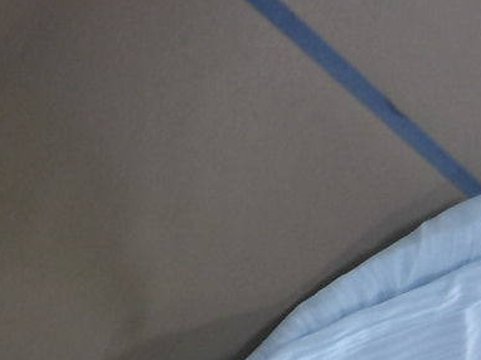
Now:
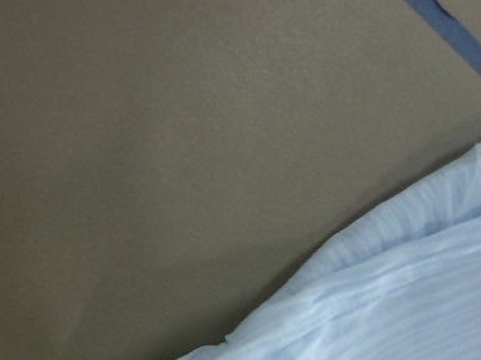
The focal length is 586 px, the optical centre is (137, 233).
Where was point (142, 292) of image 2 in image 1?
[143, 355]
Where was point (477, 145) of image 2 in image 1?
[423, 224]
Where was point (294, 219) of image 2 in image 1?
[267, 290]
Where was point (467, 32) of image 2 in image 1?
[416, 126]
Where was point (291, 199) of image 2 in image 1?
[265, 273]
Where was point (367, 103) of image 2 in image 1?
[329, 191]
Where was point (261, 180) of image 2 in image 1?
[241, 259]
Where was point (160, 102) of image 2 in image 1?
[159, 201]
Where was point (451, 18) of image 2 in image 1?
[402, 115]
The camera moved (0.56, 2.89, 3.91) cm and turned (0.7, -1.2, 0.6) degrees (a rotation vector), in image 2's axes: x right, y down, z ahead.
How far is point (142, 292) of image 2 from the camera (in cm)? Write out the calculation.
Same point in image 1: (143, 355)
Lens distortion: small
Without the rotation = (143, 355) rotated by (-0.7, 1.2, -0.6) degrees = (157, 362)
Parallax in y = 362 - 292 = 70 px
Pixels from centre = 362 - 233 = 129 px
Depth = (focal length * move down - pixels from centre * move ahead) / parallax = (586 * 2.89 - 129 * 3.91) / 70 = (1693.54 - 504.39) / 70 = 1189.15 / 70 = 17.0 cm
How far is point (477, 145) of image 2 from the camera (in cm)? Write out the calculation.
Same point in image 1: (423, 224)
Lens distortion: small
Without the rotation = (423, 224) rotated by (-0.7, 1.2, -0.6) degrees = (438, 228)
Parallax in y = 228 - 145 = 83 px
Pixels from centre = 228 - 233 = -5 px
Depth = (focal length * move down - pixels from centre * move ahead) / parallax = (586 * 2.89 - (-5) * 3.91) / 83 = (1693.54 - (-19.55)) / 83 = 1713.09 / 83 = 20.6 cm
